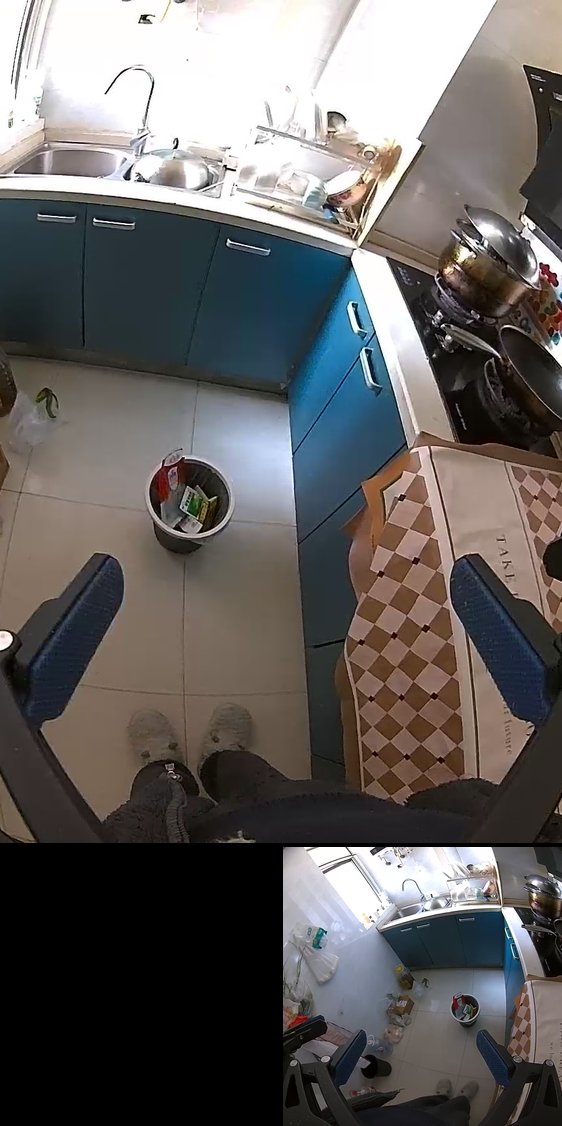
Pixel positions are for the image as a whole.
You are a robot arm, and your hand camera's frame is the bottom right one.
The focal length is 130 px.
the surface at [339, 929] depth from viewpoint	0.9 m
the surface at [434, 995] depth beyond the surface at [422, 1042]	0.3 m
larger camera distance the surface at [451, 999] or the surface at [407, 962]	The surface at [407, 962]
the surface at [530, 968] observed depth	0.4 m
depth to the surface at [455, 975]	1.5 m
